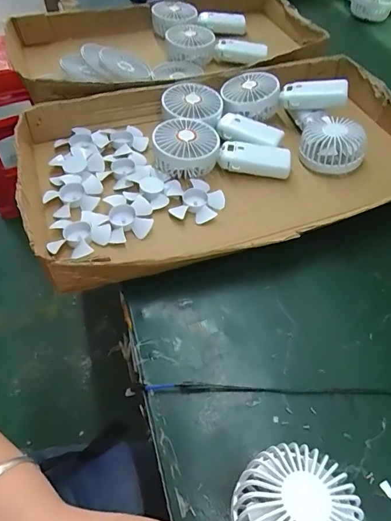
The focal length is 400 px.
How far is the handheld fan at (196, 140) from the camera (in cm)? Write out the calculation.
Edges: (152, 150), (290, 152)
True size: about 18.4 cm
Size in pixels = sqrt((290 - 152)^2 + (152 - 150)^2) = 138 px
Depth = focal length * true size / size in pixels = 400 * 18.4 / 138 = 53.3 cm
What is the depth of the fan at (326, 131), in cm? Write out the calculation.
Edges: (309, 81), (341, 175)
True size: about 13.9 cm
Size in pixels = sqrt((341 - 309)^2 + (175 - 81)^2) = 99 px
Depth = focal length * true size / size in pixels = 400 * 13.9 / 99 = 56.2 cm
